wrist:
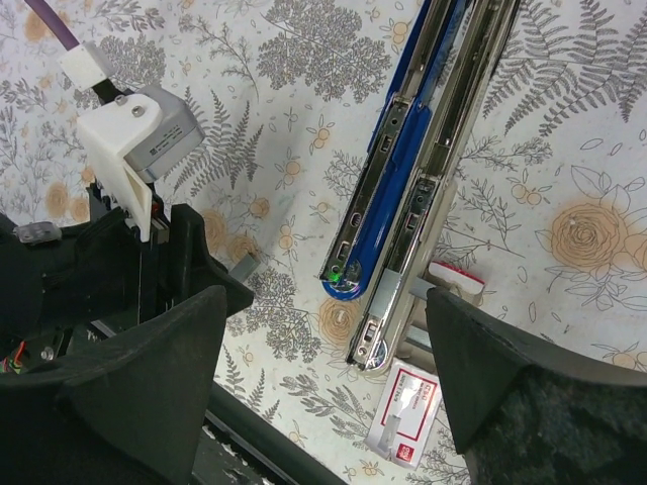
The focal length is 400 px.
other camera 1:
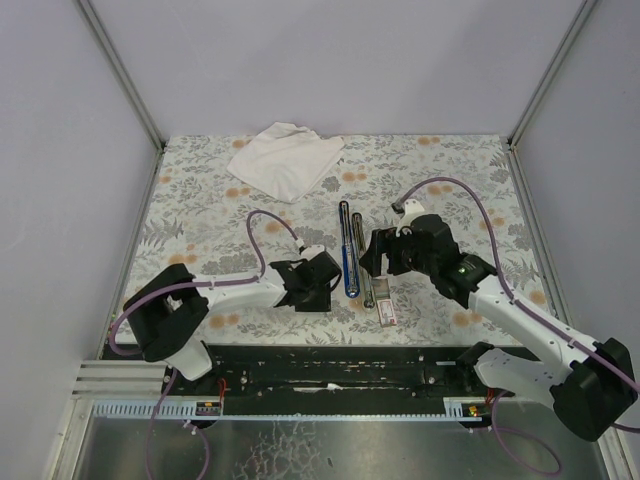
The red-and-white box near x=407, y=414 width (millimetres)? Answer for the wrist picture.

36 mm

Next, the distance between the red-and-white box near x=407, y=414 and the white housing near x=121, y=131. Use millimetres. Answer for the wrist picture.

240 mm

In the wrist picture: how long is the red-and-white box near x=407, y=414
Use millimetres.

65 mm

